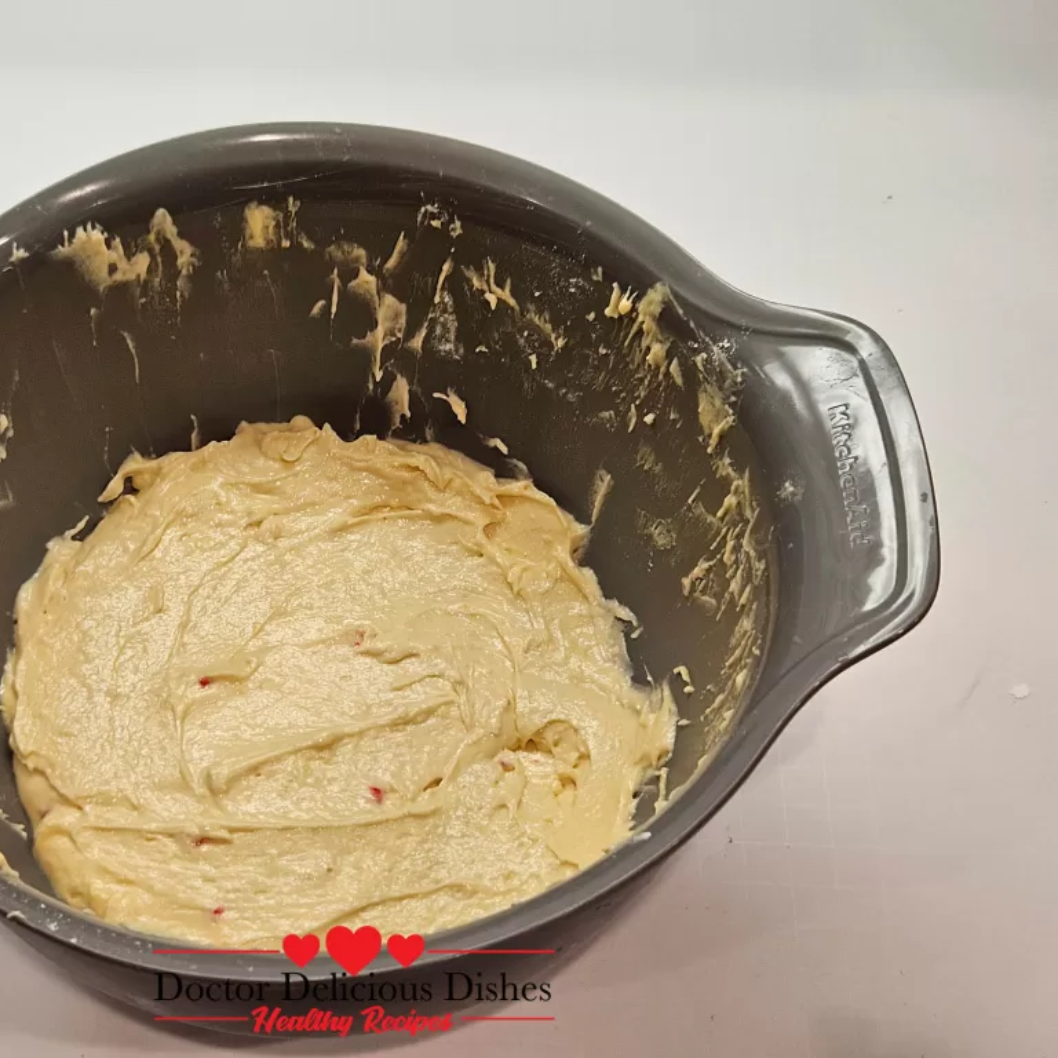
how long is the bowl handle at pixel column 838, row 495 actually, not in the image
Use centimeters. About 7.8 centimeters.
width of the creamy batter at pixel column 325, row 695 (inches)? My estimate is 7.2 inches.
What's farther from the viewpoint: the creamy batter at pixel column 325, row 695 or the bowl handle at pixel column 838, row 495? My answer is the creamy batter.
